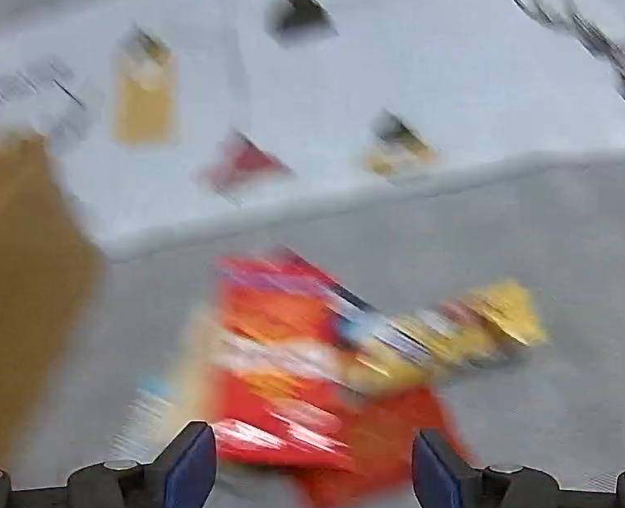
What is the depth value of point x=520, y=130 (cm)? Approximately 47.1 cm.
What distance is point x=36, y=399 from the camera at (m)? Approximately 0.365 m.
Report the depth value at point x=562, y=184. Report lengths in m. Approximately 0.412 m.
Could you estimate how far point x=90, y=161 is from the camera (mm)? Approximately 578 mm.
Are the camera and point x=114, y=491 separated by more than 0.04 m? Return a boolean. True
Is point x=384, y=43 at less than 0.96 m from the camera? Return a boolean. True
